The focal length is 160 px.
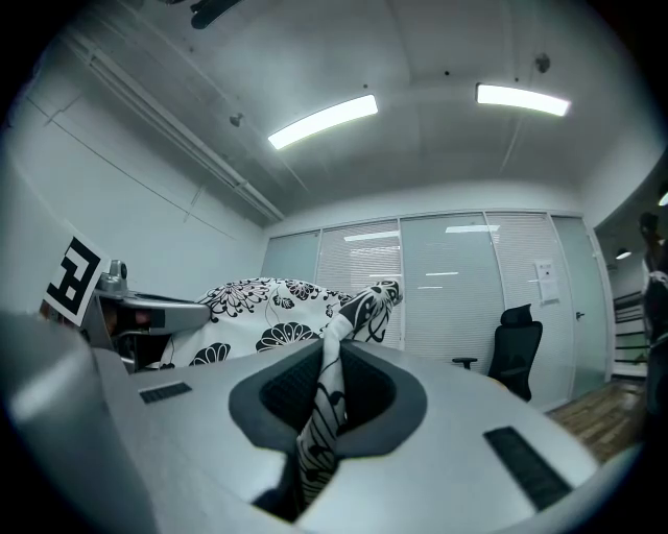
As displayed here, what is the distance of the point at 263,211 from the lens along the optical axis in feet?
8.186

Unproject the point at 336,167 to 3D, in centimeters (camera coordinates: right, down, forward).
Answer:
(3.4, -170.6, 253.3)

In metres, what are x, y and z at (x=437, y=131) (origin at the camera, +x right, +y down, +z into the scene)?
(1.471, -1.881, 1.604)

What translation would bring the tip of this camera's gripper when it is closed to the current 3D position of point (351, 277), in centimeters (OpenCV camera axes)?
(20.4, 12.0, 175.5)

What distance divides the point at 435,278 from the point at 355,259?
93.8 centimetres

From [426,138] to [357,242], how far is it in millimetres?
1908

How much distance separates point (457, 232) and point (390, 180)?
1199 mm

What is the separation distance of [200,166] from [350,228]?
251.9 centimetres

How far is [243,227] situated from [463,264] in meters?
3.187

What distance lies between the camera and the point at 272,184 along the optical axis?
273.5 centimetres

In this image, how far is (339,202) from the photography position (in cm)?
236.0

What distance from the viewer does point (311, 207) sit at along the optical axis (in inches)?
101.55

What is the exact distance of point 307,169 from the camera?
2605mm

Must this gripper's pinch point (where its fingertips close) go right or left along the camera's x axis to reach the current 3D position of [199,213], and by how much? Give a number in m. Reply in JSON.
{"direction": "left", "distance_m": 1.937}

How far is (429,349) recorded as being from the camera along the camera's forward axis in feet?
4.063

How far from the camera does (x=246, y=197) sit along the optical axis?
2.161 metres

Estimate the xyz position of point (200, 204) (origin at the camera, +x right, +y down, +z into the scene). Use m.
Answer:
(-1.957, -0.858, 1.811)

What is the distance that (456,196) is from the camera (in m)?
1.621

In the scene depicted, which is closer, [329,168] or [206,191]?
[206,191]

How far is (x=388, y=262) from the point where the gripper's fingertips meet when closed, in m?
1.738

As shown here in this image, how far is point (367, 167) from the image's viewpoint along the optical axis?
2363mm

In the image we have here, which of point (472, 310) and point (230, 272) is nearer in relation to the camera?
point (472, 310)

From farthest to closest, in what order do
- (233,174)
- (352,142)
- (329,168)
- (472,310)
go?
(329,168) → (352,142) → (233,174) → (472,310)

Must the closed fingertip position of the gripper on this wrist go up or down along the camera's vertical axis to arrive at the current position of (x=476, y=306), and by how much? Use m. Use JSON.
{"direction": "down", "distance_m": 0.357}

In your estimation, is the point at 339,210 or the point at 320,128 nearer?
the point at 320,128

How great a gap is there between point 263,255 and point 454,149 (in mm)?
3614

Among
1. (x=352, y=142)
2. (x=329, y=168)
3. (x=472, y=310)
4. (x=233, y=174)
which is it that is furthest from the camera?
(x=329, y=168)
